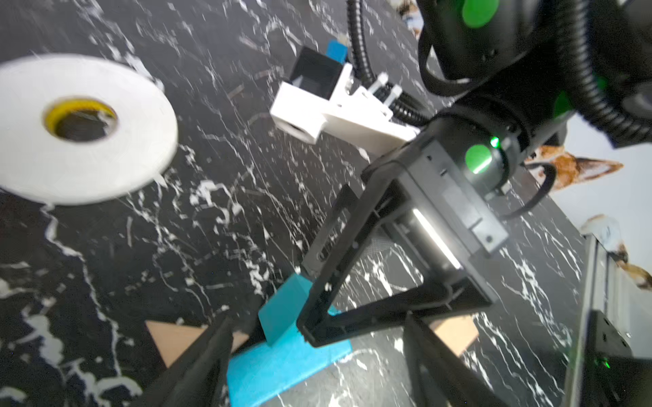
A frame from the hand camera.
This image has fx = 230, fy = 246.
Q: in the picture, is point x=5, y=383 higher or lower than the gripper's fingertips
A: lower
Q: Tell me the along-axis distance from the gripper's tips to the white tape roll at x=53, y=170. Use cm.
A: 8.0 cm
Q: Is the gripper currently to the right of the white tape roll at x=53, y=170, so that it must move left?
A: yes
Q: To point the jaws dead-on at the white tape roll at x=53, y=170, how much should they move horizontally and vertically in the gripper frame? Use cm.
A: 17.6 cm left and 3.5 cm up
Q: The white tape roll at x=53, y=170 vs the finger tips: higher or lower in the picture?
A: higher
